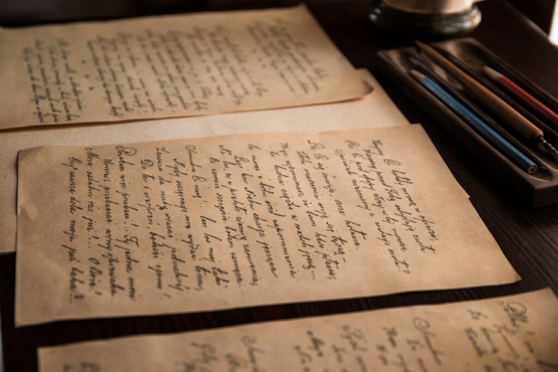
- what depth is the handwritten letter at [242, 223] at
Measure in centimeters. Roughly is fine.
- 66 cm.
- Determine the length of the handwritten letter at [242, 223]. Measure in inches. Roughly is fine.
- 11 in.
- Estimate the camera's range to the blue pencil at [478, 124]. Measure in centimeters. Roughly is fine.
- 73 cm.
